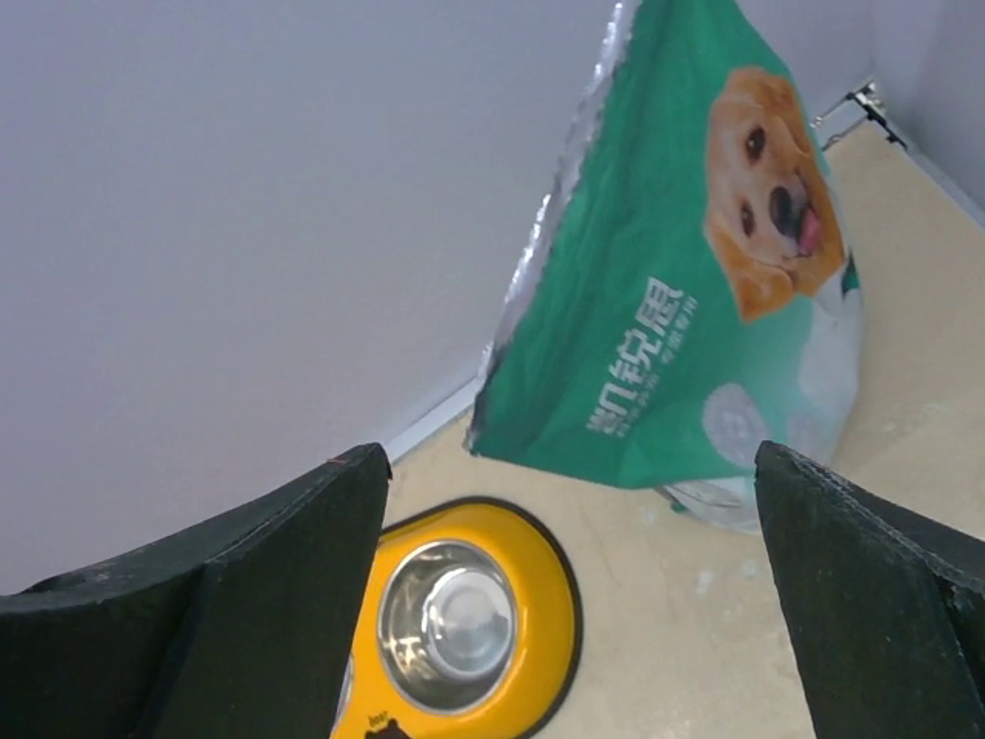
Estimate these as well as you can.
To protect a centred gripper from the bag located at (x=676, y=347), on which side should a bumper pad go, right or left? Right
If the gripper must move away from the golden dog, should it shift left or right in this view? Left
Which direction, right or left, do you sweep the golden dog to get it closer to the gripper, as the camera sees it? Left
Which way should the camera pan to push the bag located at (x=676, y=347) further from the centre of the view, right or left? Left
